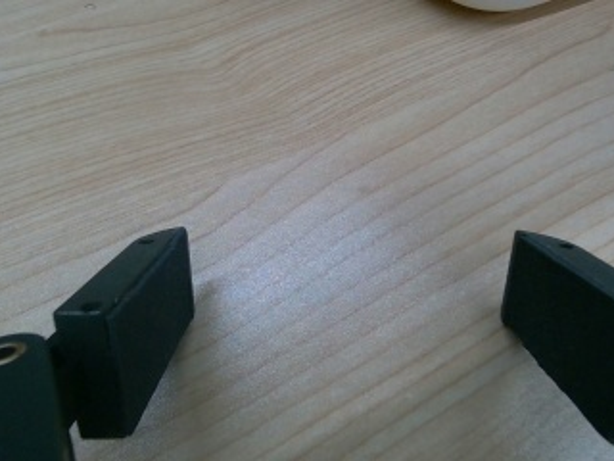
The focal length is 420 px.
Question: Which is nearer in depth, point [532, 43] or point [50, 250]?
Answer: Point [50, 250]

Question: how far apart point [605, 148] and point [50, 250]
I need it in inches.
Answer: 6.8 inches

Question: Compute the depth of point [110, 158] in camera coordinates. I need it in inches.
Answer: 5.2 inches

